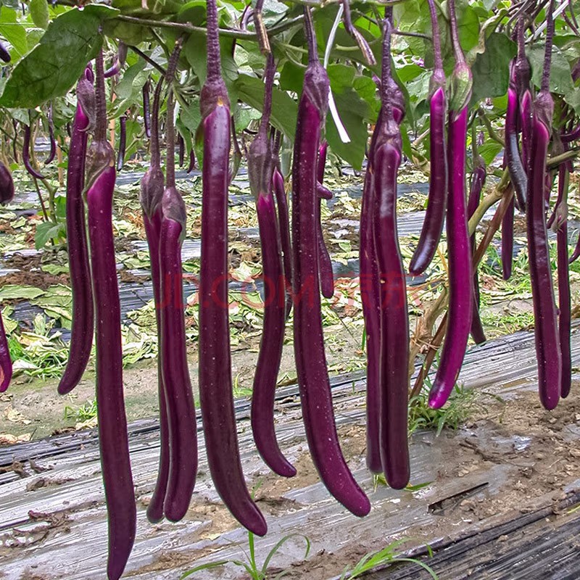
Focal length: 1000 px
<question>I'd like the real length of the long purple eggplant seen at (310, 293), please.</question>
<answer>39.4 centimetres</answer>
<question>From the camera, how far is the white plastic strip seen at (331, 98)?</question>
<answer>78.0 centimetres</answer>
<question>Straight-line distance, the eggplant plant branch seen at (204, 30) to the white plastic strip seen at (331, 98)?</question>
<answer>16.1 centimetres</answer>
